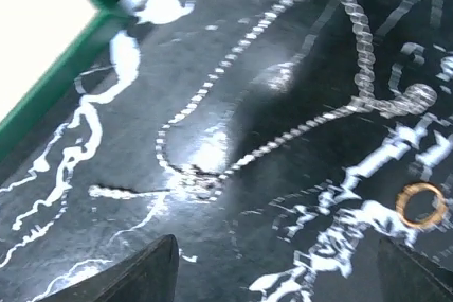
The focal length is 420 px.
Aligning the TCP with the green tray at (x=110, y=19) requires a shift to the left.
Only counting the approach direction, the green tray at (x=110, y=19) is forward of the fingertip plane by 0.077 m.
